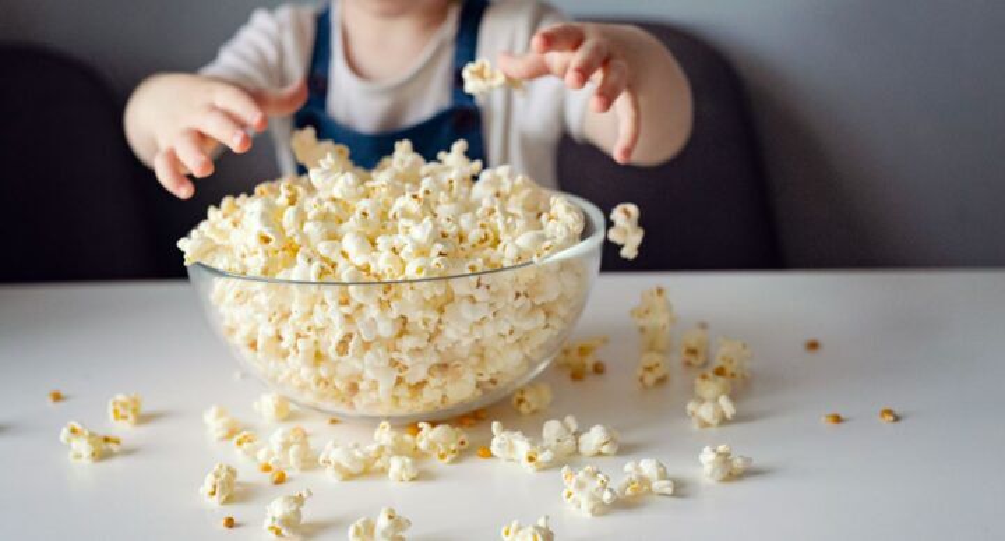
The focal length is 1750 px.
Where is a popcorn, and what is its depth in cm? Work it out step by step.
Pixel: (87, 442)
Endpoints: (60, 435), (117, 449)
Span in pixels = √((117 - 60)² + (449 - 435)²) = 59 px
Actual span ≈ 3.1 cm
Distance = focal length × actual span / span in pixels = 1750 × 3.1 / 59 = 91.9 cm
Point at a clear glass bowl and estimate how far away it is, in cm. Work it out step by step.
Pixel: (404, 331)
Endpoints: (231, 347), (579, 314)
Span in pixels = √((579 - 231)² + (347 - 314)²) = 350 px
Actual span ≈ 17.9 cm
Distance = focal length × actual span / span in pixels = 1750 × 17.9 / 350 = 89.5 cm
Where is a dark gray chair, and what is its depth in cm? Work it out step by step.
Pixel: (693, 183)
Endpoints: (690, 38), (690, 267)
Span in pixels = 267 - 38 = 229 px
Actual span ≈ 20.4 cm
Distance = focal length × actual span / span in pixels = 1750 × 20.4 / 229 = 155.9 cm
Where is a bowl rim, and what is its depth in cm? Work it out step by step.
Pixel: (543, 261)
Endpoints: (191, 269), (606, 232)
Span in pixels = √((606 - 191)² + (269 - 232)²) = 417 px
Actual span ≈ 22.0 cm
Distance = focal length × actual span / span in pixels = 1750 × 22.0 / 417 = 92.3 cm
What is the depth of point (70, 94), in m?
1.57
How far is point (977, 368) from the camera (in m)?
1.01
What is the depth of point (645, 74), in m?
1.12
